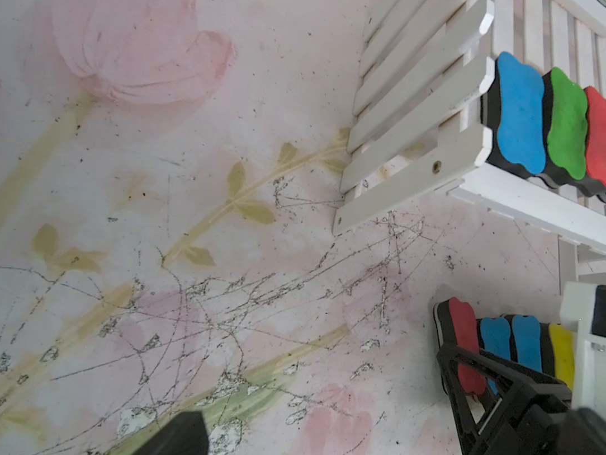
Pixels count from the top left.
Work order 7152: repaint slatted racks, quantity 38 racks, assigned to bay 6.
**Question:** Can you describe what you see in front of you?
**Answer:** I see a worn, scratched surface with a faded floral pattern in pink and green. On the right, a white slatted rack holds a row of colourful erasers with dark undersides, and more erasers sit below it near a black gripper.

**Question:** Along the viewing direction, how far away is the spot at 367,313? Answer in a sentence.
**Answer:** The distance from the camera to the spot at 367,313 is 30.8 centimetres.

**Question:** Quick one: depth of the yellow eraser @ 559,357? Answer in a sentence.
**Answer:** From the lens, the yellow eraser @ 559,357 is about 33.6 centimetres away.

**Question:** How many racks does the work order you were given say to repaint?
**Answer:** The work order says to repaint 38 racks.

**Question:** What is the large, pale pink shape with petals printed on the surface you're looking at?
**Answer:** A printed flower

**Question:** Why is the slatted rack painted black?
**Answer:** The slatted rack is actually white, not black.

